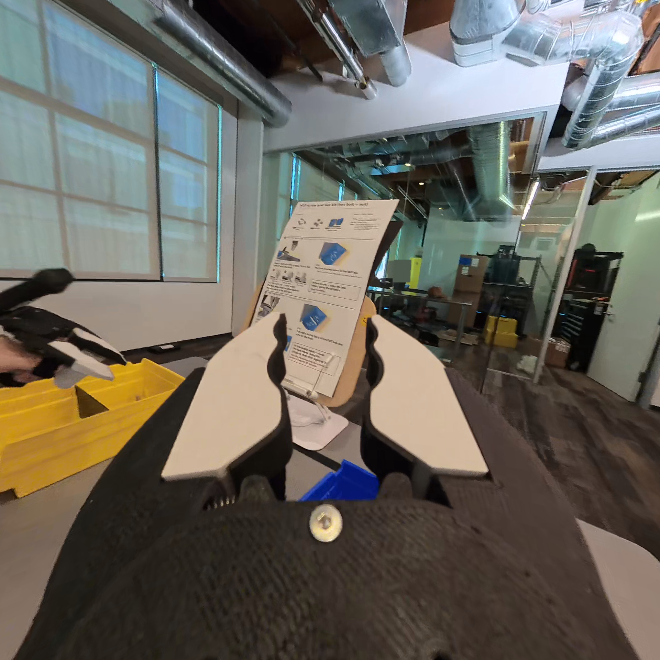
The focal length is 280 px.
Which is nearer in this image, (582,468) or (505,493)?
(505,493)

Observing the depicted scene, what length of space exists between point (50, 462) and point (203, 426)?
0.570 m

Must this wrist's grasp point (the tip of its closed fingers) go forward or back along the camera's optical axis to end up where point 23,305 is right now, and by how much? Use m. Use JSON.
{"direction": "forward", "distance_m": 0.242}

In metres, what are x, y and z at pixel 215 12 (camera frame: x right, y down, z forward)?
(-1.090, -3.014, 2.632)

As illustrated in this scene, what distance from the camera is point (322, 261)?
0.617m

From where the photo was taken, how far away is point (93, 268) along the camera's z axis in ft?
8.356

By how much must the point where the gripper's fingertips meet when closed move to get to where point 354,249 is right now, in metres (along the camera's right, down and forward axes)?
(0.053, -0.163, 0.438)

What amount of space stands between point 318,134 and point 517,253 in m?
3.386

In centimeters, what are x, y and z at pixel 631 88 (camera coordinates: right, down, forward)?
(235.7, -188.9, 216.6)

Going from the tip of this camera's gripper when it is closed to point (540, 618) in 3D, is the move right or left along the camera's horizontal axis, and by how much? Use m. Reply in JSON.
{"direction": "right", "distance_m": 0.032}

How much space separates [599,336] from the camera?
3.794m

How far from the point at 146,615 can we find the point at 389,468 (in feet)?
0.172

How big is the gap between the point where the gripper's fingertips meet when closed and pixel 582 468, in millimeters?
2510

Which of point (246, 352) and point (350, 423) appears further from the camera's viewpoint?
point (350, 423)

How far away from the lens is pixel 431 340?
4459 mm

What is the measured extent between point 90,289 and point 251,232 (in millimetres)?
1771

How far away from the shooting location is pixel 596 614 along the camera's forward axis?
0.043 metres

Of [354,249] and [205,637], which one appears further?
[354,249]

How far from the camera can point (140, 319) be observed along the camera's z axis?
2.886m

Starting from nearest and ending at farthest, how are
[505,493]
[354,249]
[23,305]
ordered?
[505,493], [23,305], [354,249]

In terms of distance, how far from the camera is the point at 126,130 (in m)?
2.566

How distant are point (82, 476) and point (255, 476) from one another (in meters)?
0.608

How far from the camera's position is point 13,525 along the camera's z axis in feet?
1.239

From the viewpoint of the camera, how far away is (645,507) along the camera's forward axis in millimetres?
1520

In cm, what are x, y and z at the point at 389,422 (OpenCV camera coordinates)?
(1.6, 2.5, 7.4)

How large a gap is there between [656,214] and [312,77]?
4164 mm

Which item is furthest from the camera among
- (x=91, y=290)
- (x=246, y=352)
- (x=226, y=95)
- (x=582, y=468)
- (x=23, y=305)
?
(x=226, y=95)
